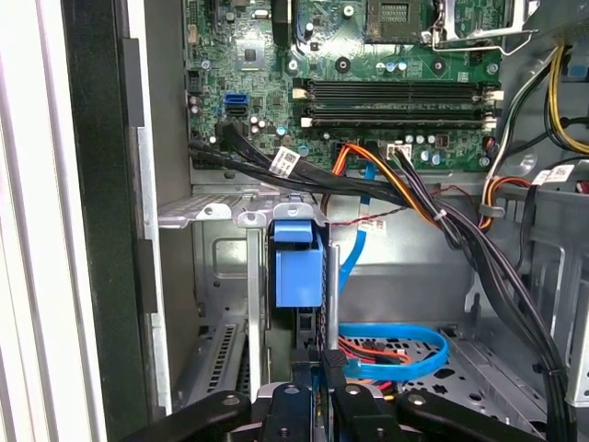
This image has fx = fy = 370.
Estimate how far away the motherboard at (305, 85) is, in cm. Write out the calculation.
Real size ~ 23.9 cm
Opposite edges: (187, 85), (499, 85)
Size in the image = 499 - 187 = 312 px
Depth = focal length * real size / size in the image = 370 * 23.9 / 312 = 28.3 cm
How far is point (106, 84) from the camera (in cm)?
13.2
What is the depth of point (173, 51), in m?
0.25
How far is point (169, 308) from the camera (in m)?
0.23
